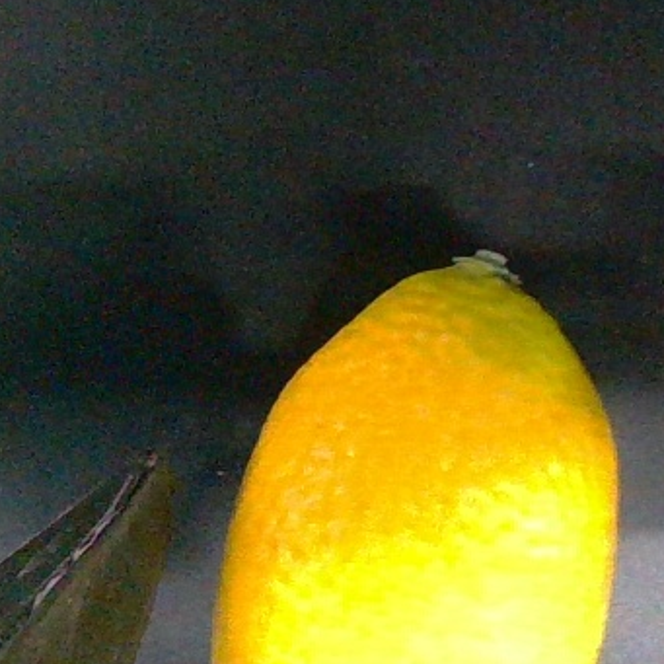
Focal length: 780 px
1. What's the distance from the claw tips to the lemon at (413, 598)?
~2.3cm
